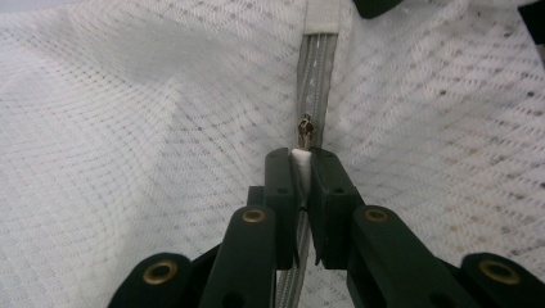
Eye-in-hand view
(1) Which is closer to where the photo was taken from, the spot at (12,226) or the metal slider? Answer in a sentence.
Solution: The metal slider is closest.
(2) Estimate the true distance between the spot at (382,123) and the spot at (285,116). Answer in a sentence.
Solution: My estimate is 1.5 inches.
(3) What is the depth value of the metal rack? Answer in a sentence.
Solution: This photo doesn't show any metal rack.
